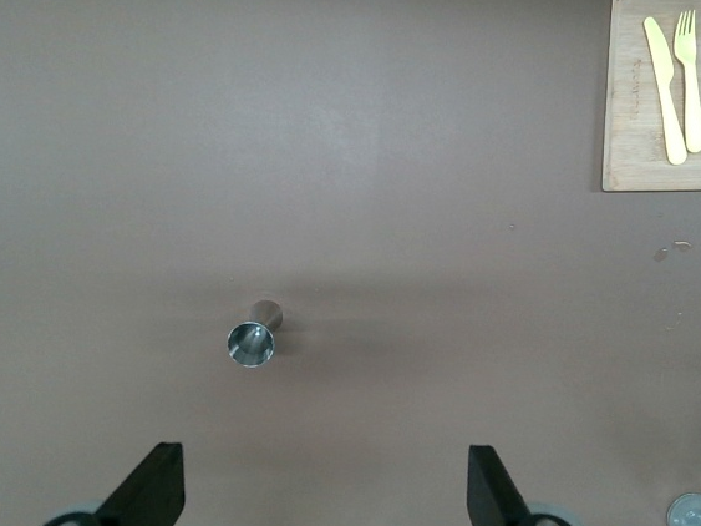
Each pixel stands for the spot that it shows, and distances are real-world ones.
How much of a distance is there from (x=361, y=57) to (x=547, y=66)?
0.220 meters

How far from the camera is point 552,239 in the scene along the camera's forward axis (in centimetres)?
60.3

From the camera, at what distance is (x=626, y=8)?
21.42 inches

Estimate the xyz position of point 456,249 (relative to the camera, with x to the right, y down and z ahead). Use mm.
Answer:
(132, -16, 601)

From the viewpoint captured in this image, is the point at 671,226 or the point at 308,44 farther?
the point at 671,226

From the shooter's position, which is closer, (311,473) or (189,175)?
(189,175)

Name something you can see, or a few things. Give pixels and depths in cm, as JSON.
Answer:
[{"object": "metal jigger", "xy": [253, 335], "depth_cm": 51.7}, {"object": "wooden cutting board", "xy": [636, 152], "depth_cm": 56.9}]

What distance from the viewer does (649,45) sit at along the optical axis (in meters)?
0.549

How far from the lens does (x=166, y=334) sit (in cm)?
60.5

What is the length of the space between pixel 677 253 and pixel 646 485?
1.092ft

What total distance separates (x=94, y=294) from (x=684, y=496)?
2.775 ft

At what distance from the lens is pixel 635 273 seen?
2.015 feet

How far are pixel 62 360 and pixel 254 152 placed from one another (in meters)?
0.355

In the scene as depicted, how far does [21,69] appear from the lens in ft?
1.796

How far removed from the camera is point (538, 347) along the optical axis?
627 millimetres

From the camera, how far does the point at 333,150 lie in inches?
22.66

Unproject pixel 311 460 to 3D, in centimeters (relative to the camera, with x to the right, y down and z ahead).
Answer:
(-5.2, 26.5, 64.2)
